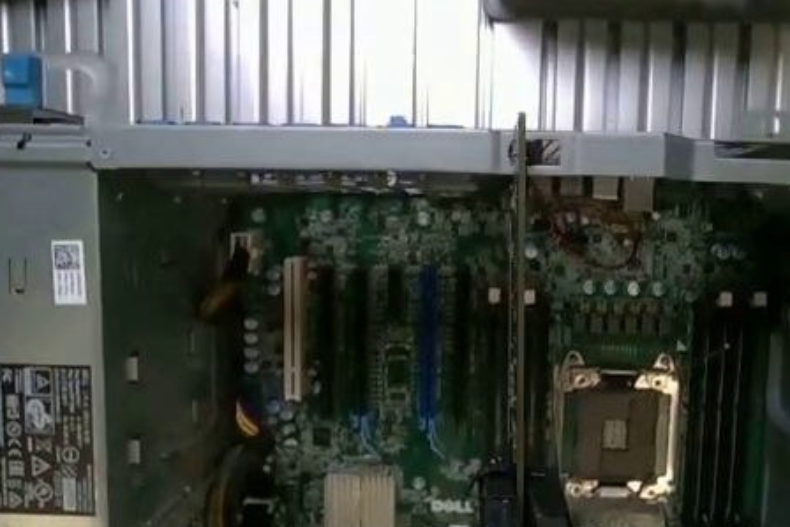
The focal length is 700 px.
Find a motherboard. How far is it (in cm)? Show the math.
Pixel: (376, 355)
Endpoints: (240, 379), (697, 361)
Apparent span = sqrt((697 - 240)^2 + (379 - 361)^2) = 457 px
Physical span ≈ 28.1 cm
Distance from the camera = focal length * physical span / apparent span = 700 * 28.1 / 457 = 43.0 cm
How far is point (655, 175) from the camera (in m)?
0.266
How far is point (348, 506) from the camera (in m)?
0.431
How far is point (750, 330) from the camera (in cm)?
41.7
